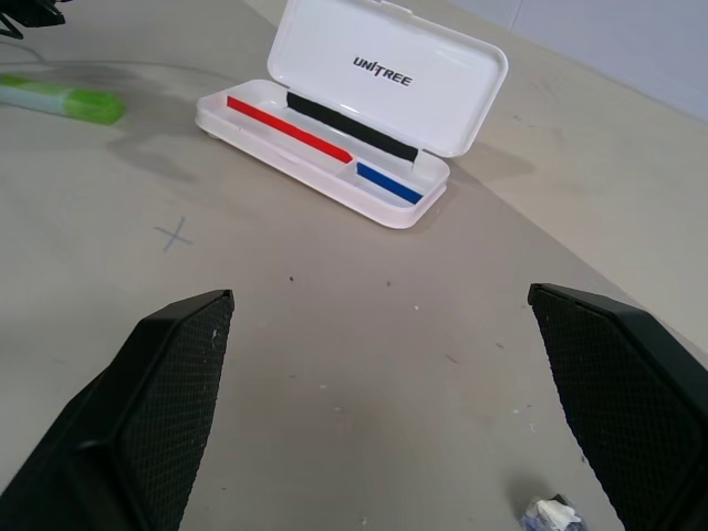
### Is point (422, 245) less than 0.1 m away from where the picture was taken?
no

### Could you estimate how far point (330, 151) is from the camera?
roughly 0.343 m

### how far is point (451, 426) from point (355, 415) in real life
roughly 0.046 m

